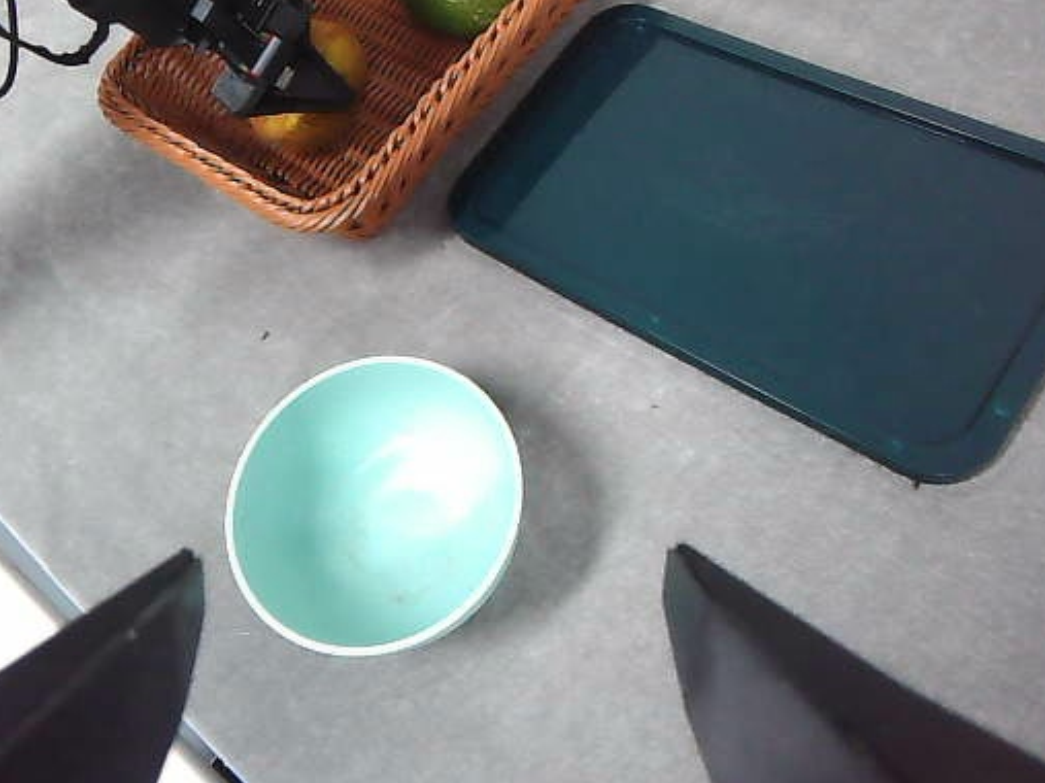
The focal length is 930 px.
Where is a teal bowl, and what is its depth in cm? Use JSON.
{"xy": [376, 497], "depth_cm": 41.1}
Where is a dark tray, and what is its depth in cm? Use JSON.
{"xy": [852, 250], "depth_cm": 40.6}
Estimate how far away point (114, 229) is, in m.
0.536
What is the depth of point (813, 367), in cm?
38.6
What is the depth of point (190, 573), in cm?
11.6
